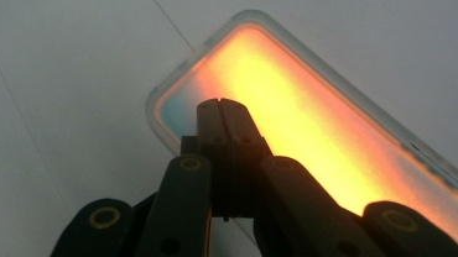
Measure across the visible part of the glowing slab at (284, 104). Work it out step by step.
True size ≈ 11.7 cm
Edge pixels: (178, 69), (440, 157)
Size in the image = √((440 - 178)² + (157 - 69)²) = 276 px
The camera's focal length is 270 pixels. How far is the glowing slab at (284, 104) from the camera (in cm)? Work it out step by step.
Distance = focal length × true size / size in the image = 270 × 11.7 / 276 = 11.4 cm
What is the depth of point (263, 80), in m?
0.126
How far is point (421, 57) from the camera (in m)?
0.119
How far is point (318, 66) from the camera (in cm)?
12.4
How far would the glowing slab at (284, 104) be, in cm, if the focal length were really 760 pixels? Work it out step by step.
Distance = focal length × true size / size in the image = 760 × 11.7 / 276 = 32.2 cm
